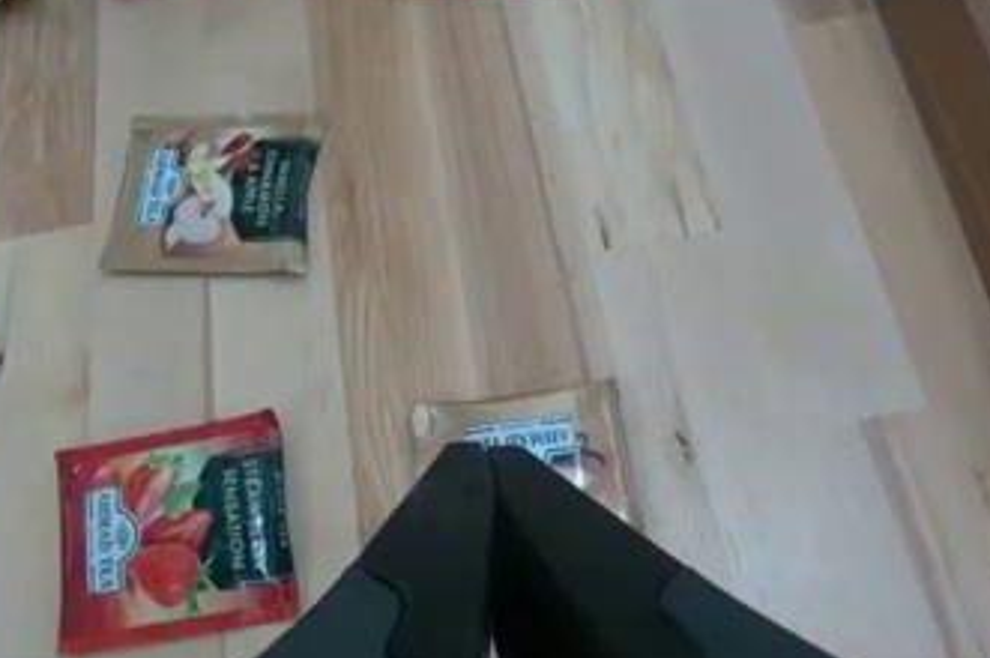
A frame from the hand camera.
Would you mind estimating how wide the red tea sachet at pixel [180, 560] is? 7.1 centimeters.
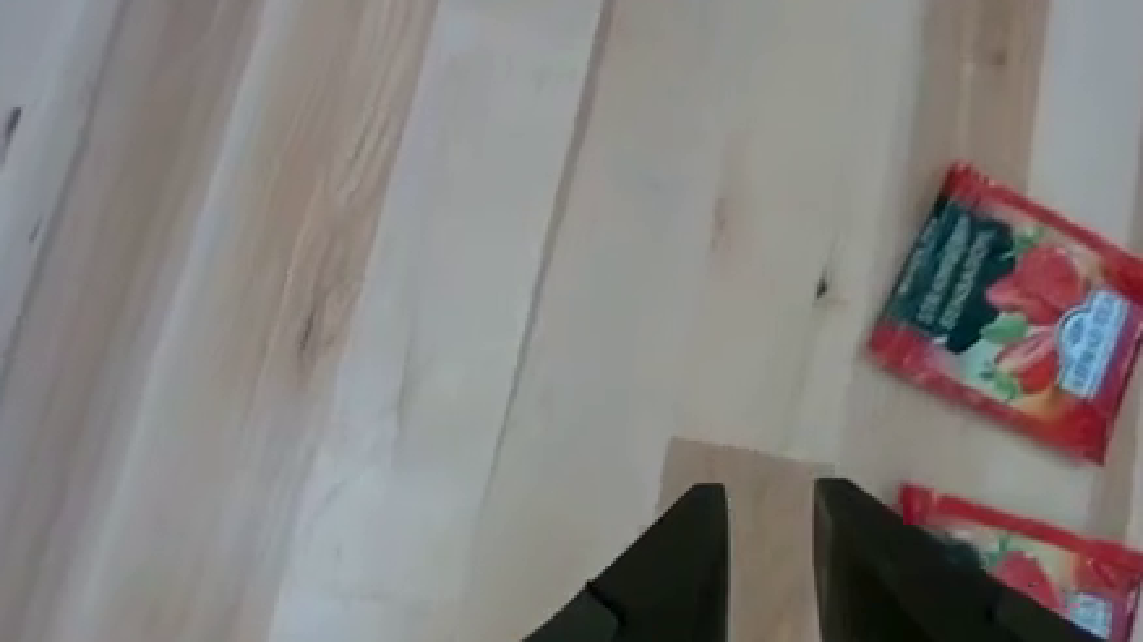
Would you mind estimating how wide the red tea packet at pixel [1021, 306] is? 7.2 centimeters.
